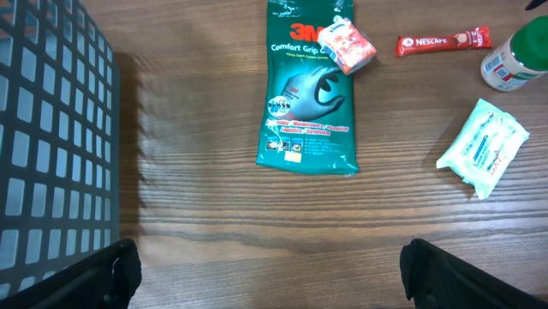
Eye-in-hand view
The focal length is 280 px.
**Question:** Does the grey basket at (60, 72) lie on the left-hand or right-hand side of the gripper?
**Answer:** Left.

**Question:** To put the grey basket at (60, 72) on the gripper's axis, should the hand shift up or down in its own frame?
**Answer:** Up.

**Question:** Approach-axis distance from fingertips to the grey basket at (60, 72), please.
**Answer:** 201 mm.

